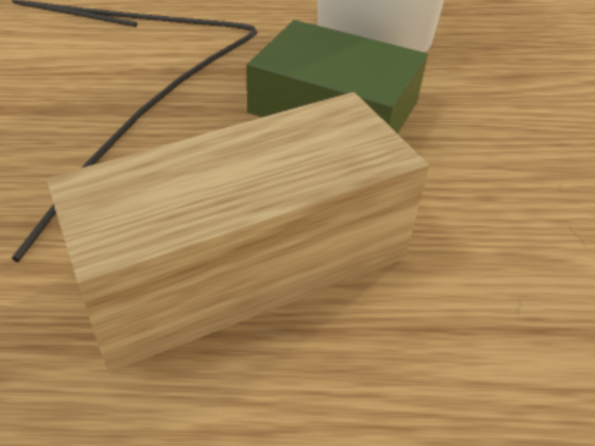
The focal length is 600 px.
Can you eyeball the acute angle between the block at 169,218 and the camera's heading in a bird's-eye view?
About 60°.
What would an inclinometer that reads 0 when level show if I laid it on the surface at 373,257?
About 90°.
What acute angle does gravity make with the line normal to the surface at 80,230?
About 0°.
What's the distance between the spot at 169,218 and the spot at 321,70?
About 12 cm.
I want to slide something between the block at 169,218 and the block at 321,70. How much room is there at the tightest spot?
About 2 cm.
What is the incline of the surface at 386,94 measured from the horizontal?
About 1°.
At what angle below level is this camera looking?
About 46°.
